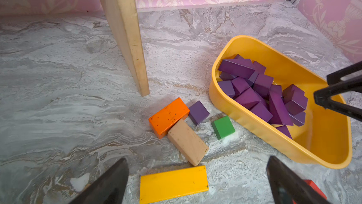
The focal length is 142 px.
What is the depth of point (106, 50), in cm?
28.8
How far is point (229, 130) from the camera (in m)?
0.24
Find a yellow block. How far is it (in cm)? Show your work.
Location: (174, 184)
Endpoints: (140, 190), (206, 177)
Size in the image = √((206 - 140)² + (190 - 177)²) = 67 px
Actual size ≈ 8.9 cm
Depth = focal length · actual size / size in the image = 142 · 8.9 / 67 = 18.9 cm
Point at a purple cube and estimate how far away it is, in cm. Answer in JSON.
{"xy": [198, 112], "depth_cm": 24.8}
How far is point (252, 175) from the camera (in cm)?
23.0
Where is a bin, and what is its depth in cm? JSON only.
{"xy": [326, 145], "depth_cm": 24.6}
